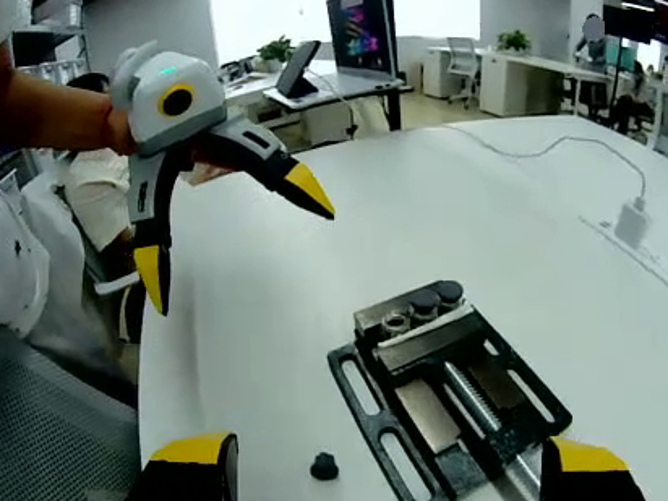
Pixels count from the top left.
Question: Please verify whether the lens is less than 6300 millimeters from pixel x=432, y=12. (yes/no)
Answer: Yes

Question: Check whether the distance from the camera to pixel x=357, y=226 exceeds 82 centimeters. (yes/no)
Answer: No

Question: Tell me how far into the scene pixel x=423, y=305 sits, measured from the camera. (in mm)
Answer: Roughly 223 millimeters

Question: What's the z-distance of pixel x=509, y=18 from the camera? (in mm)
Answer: Roughly 3783 millimeters

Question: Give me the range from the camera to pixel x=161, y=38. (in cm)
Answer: Roughly 313.7 centimeters

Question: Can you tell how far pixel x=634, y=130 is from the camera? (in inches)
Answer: Roughly 100.4 inches

